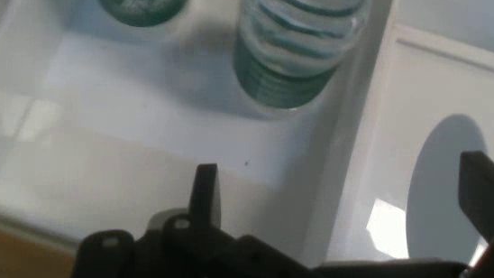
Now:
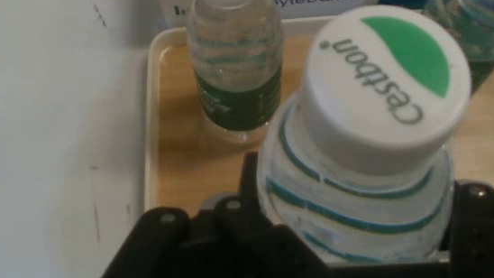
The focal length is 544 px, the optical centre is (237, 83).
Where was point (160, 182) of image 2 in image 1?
out of view
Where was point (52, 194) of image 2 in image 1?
out of view
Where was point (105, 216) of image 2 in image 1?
out of view
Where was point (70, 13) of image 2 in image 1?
out of view
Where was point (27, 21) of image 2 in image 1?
out of view
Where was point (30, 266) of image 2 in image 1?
out of view
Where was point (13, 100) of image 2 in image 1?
out of view
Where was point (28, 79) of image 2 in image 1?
out of view
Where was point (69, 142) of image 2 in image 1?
out of view
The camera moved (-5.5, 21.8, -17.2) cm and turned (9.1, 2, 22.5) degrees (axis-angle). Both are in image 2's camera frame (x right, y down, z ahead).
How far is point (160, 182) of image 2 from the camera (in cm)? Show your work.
Match in image 1: out of view, so can't triangulate
Depth ≈ 41.8 cm
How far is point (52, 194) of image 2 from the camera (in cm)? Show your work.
Match in image 1: out of view, so can't triangulate
Depth ≈ 41.9 cm
